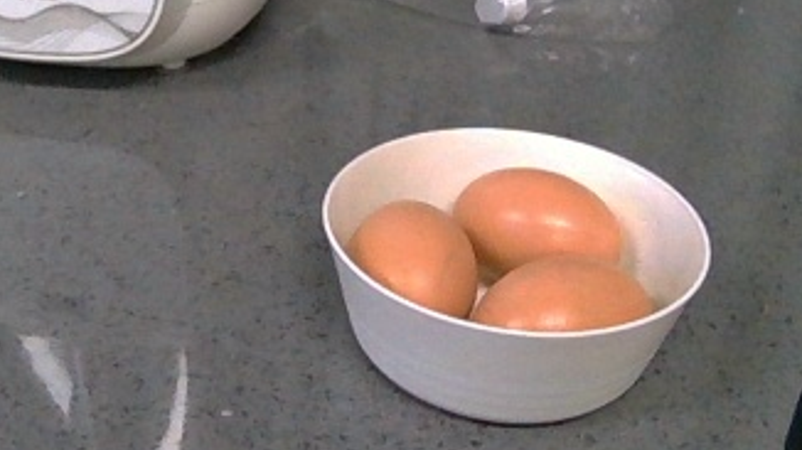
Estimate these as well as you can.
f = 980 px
- Is the white bowl at (483, 372) too wide to be grasped by fingers that can open only to 50 mm?
= Yep
- To get the egg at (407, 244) onto the white bowl at (483, 372), is the required image direction down or up?
= down
